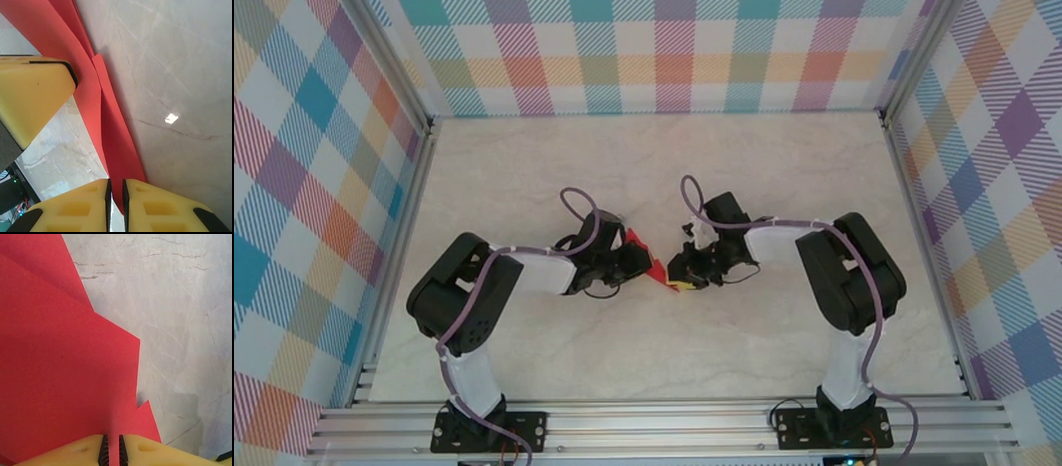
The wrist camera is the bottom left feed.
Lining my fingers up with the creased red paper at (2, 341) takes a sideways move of 28 millimeters left.
